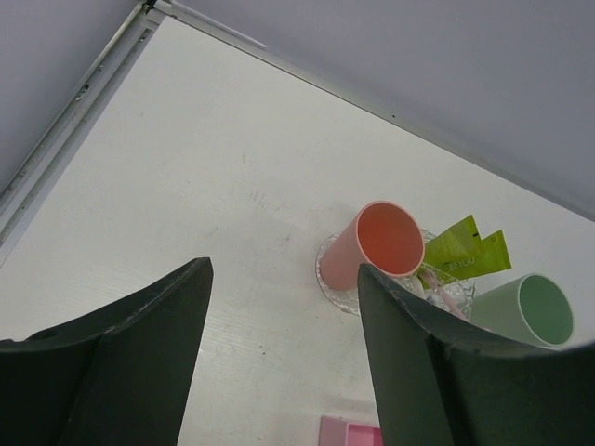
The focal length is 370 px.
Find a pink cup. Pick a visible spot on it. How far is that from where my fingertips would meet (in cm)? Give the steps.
Where the fingertips would meet: pixel (283, 269), depth ≈ 14.9 cm
Pink cup: pixel (383, 237), depth ≈ 45.8 cm
Forward = object depth - fingertip depth = 45.8 - 14.9 = 30.9 cm
Right of the fingertips ≈ 11.5 cm
Down from the fingertips ≈ -0.4 cm
Distance = √(forward² + right² + down²) = √(30.9² + 11.5² + (-0.4)²) = 33.0 cm
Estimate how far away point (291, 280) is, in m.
0.483
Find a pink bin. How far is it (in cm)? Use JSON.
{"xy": [337, 432], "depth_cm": 38.2}
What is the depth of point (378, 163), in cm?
60.7
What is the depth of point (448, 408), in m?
0.060
